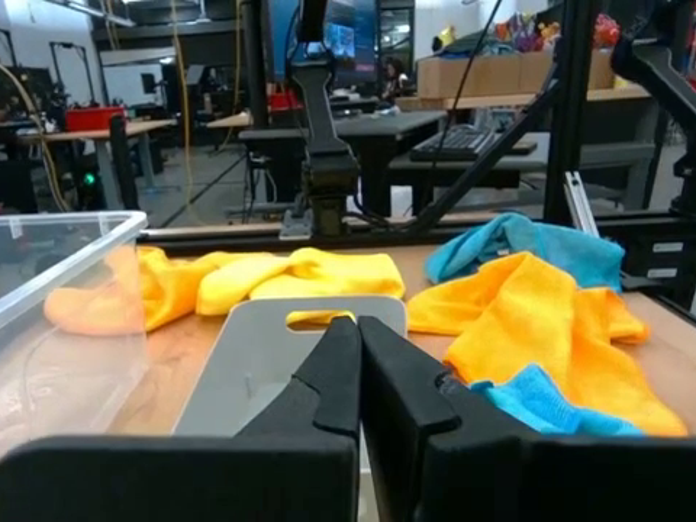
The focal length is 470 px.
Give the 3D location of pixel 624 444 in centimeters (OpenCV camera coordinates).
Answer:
(2.1, 1.4, 3.6)

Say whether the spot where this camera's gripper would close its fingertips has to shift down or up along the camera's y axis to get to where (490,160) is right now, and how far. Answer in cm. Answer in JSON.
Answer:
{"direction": "up", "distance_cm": 17.4}

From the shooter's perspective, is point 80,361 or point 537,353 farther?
point 537,353

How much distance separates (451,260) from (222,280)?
11.15 inches

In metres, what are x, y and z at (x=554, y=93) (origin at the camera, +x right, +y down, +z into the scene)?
(0.300, -0.245, 0.709)

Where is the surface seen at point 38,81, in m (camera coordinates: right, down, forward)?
(-2.868, -1.661, 4.122)

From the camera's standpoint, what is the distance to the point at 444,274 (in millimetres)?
599

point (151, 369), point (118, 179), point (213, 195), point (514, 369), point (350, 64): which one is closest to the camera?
point (514, 369)

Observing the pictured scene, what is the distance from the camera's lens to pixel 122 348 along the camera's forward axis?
38.7 cm

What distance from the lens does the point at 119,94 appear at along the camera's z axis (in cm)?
510.5

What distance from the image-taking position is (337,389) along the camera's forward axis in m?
0.071

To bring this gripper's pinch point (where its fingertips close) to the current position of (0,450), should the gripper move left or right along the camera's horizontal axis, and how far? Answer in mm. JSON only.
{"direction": "left", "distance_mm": 192}

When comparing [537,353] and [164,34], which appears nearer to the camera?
[537,353]

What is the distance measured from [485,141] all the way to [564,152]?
471mm

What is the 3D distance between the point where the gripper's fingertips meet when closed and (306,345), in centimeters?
30.0

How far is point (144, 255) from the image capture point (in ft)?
1.865

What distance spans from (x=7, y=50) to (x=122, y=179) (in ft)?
6.402

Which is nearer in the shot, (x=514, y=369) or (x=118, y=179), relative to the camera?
(x=514, y=369)

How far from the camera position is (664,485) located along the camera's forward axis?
3.7 cm

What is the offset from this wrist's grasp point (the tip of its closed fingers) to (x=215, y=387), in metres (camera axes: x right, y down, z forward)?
(-0.092, 0.067, 0.204)

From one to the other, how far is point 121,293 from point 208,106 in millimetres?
5514

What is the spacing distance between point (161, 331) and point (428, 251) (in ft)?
1.364

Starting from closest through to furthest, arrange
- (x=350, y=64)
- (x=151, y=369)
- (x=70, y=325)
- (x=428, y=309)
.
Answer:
(x=70, y=325), (x=151, y=369), (x=428, y=309), (x=350, y=64)

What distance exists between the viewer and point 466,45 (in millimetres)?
2527

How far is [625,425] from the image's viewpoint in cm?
28.8

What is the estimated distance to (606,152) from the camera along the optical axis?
259.3 centimetres

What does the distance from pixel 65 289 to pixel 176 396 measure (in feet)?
0.493
